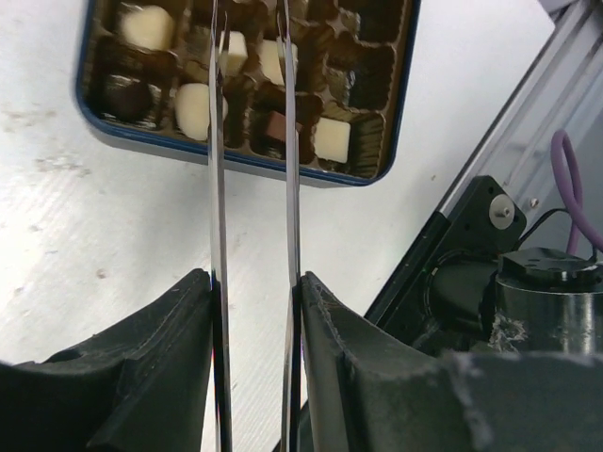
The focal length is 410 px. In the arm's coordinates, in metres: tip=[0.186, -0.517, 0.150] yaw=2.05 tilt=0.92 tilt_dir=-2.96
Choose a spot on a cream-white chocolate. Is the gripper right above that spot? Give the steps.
Cream-white chocolate: at (194, 91)
Going straight down, the gripper lands at: (191, 252)
Gap right in the picture ≈ -0.003 m
Gap up in the picture ≈ 0.098 m
Picture right, in the arm's axes = (cos(yaw), sin(yaw)) = (cos(2.05), sin(2.05)) = (-0.461, 0.887)
Picture up, in the arm's axes = (-sin(yaw), cos(yaw)) = (-0.887, -0.461)
Move = gap right × picture right + gap up × picture up = -0.003 × (-0.461, 0.887) + 0.098 × (-0.887, -0.461) = (-0.086, -0.048) m
Target = tip + move = (0.186, -0.517) + (-0.086, -0.048) = (0.100, -0.565) m
Distance to move = √((-0.086)² + (-0.048)²) = 0.098 m
Lined up (within 0.02 m)? 0.098 ≥ 0.02, so no
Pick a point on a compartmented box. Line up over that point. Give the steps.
Compartmented box: at (144, 56)
Going straight down, the gripper lands at: (191, 252)
Gap right in the picture ≈ -0.033 m
Gap up in the picture ≈ 0.110 m
Picture right, in the arm's axes = (cos(yaw), sin(yaw)) = (cos(2.05), sin(2.05)) = (-0.461, 0.887)
Picture up, in the arm's axes = (-sin(yaw), cos(yaw)) = (-0.887, -0.461)
Move = gap right × picture right + gap up × picture up = -0.033 × (-0.461, 0.887) + 0.110 × (-0.887, -0.461) = (-0.082, -0.080) m
Target = tip + move = (0.186, -0.517) + (-0.082, -0.080) = (0.104, -0.597) m
Distance to move = √((-0.082)² + (-0.080)²) = 0.115 m
Already lined up (within 0.02 m)? 0.115 ≥ 0.02, so no
